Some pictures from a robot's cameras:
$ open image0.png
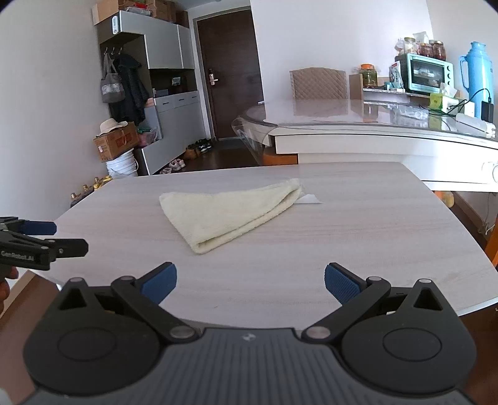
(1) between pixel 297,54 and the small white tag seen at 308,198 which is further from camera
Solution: pixel 297,54
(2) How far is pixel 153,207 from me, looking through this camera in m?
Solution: 0.396 m
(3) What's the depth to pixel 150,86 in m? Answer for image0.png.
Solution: 2.115 m
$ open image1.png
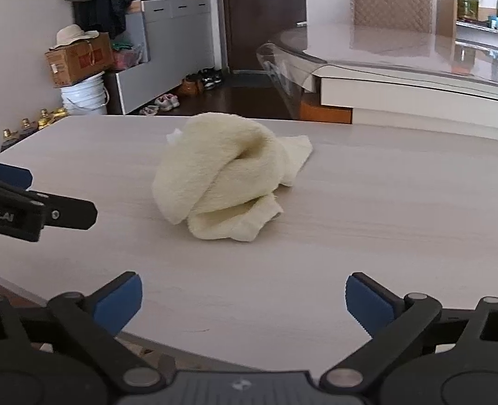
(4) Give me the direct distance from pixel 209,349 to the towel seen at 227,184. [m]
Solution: 0.119 m
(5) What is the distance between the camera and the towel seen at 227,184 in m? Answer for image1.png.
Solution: 0.252 m
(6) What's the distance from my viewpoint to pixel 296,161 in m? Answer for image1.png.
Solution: 0.354 m
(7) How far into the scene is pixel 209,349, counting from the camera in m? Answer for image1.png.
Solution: 0.184 m
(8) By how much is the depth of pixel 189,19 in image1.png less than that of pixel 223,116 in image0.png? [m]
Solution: 0.622 m
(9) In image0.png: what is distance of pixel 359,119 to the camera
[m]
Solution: 0.452 m
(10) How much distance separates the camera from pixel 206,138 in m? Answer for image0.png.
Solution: 3.436 m
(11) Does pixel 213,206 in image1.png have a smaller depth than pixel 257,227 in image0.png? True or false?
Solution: true
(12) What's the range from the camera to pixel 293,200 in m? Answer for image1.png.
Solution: 0.310 m
